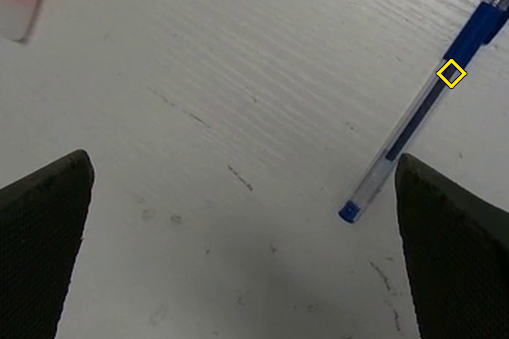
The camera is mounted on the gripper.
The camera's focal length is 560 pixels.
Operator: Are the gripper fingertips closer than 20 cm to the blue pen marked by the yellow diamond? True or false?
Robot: True
